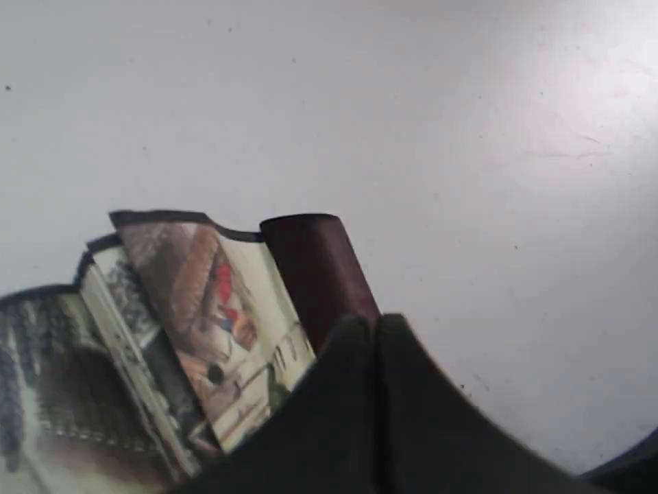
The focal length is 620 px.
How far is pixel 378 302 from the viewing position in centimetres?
18.1

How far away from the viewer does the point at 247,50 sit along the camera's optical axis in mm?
212

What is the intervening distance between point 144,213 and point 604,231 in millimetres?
169

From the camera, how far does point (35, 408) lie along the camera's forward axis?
13.9 centimetres

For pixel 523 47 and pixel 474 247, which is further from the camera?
pixel 523 47

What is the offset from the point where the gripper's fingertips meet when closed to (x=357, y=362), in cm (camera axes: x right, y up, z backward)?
(-0.5, 0.4, 2.6)

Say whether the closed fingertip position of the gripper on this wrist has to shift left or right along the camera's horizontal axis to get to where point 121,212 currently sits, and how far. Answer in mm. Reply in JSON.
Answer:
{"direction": "left", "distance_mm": 64}

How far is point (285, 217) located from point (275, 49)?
0.070 metres

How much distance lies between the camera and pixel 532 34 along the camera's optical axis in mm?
289

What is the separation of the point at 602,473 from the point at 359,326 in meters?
0.106

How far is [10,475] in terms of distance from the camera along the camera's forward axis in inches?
5.21

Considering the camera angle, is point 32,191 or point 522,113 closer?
point 32,191

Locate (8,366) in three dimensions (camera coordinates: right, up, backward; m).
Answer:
(-0.069, -0.025, -0.141)

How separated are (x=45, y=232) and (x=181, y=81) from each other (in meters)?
0.066

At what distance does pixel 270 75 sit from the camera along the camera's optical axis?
0.210 meters

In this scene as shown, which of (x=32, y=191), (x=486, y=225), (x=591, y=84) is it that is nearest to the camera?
(x=32, y=191)

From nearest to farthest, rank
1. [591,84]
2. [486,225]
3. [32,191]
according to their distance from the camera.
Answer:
[32,191]
[486,225]
[591,84]

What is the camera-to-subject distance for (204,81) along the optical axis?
0.198 metres

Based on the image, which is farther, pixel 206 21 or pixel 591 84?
pixel 591 84

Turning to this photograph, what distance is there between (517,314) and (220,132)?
0.362 feet

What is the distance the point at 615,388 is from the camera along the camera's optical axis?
196mm

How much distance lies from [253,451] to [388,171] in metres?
0.146

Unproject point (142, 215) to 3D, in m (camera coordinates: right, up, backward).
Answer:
(-0.050, 0.009, -0.169)

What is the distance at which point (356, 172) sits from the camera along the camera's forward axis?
7.96 inches

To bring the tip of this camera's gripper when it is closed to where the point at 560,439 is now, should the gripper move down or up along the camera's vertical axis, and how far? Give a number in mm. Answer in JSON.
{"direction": "down", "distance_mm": 34}

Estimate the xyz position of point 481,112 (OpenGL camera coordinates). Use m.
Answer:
(0.061, 0.054, -0.243)

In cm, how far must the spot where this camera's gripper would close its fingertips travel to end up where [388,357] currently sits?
2.6
